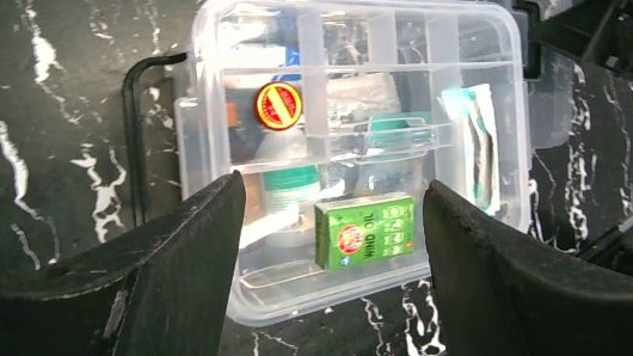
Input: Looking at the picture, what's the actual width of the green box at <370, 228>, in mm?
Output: I'd put it at 35 mm.
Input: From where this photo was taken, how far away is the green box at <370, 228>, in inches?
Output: It's roughly 9.9 in from the lens.
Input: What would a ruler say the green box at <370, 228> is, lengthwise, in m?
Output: 0.057 m, roughly.
